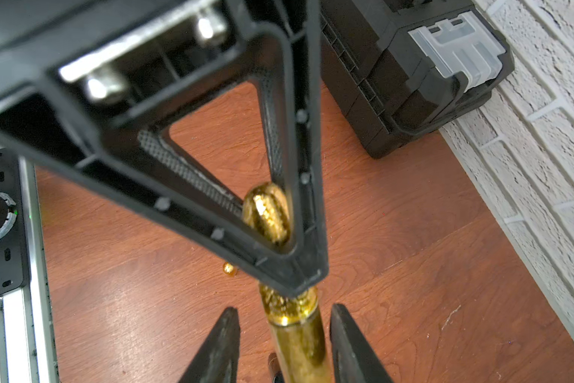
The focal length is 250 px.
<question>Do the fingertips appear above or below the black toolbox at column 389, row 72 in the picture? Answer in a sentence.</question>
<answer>In the picture, the fingertips are below the black toolbox at column 389, row 72.</answer>
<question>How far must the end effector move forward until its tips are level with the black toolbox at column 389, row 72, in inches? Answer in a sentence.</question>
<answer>The approach depth from the fingertips to the black toolbox at column 389, row 72 is about 12.8 in.</answer>
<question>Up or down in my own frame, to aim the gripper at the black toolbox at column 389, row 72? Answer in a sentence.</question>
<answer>In the tool frame, the vertical direction toward the black toolbox at column 389, row 72 is up.</answer>
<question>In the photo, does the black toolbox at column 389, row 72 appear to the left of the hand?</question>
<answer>no</answer>
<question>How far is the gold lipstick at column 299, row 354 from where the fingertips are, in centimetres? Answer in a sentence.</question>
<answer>The gold lipstick at column 299, row 354 sits 1.1 cm from the gripper's fingertips.</answer>
